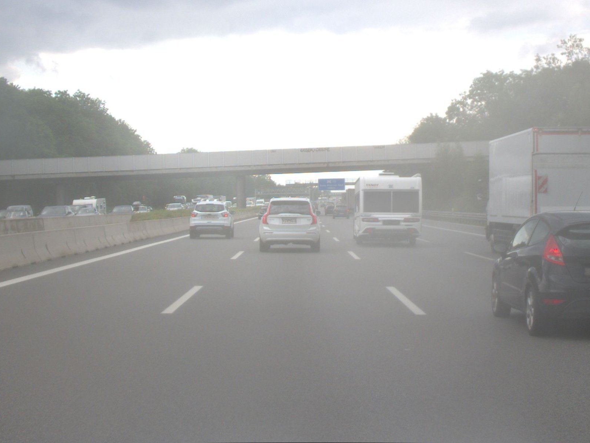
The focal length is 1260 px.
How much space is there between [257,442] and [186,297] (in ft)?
42.6

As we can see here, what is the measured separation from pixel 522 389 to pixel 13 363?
503cm

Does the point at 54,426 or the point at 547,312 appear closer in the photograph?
the point at 54,426

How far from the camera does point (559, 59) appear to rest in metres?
31.8

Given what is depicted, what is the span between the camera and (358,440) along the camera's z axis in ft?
27.3

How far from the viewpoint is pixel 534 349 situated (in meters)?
13.8

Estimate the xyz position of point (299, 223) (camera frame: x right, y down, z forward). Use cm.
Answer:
(14, 6, 3831)

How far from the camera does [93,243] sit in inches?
1546

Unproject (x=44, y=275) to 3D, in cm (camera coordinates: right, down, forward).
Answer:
(-534, 115, 2698)

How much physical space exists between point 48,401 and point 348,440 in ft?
9.53

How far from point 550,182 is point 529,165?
27.1 inches

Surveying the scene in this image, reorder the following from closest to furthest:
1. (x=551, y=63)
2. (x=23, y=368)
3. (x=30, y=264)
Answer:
1. (x=23, y=368)
2. (x=30, y=264)
3. (x=551, y=63)

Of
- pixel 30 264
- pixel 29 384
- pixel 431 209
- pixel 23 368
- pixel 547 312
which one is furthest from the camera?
pixel 431 209

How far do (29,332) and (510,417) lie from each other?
7765 mm

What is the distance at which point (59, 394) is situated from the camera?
10.5 m

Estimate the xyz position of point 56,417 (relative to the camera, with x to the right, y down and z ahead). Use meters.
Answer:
(-1.75, 1.43, 9.29)

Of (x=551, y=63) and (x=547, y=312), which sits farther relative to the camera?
(x=551, y=63)

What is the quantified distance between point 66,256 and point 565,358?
2322 cm

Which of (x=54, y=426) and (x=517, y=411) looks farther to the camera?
(x=517, y=411)

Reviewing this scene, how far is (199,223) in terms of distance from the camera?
54030 mm

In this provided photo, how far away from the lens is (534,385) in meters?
11.0

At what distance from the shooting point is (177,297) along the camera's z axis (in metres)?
21.4

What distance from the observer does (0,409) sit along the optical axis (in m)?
9.65
